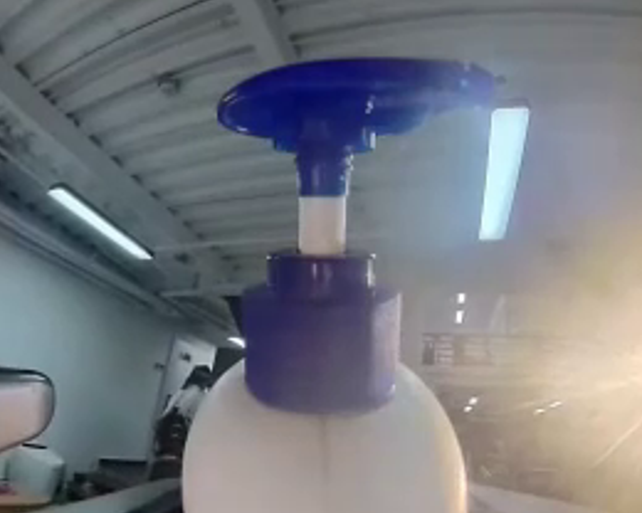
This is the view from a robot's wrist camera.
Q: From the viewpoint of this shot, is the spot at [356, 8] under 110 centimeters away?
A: No
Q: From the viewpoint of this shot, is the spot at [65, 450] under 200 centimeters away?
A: No
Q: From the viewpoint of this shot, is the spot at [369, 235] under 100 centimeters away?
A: No
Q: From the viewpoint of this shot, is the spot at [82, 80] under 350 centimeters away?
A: Yes
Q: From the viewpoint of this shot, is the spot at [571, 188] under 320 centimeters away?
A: Yes
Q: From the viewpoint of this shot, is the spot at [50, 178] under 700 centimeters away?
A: Yes
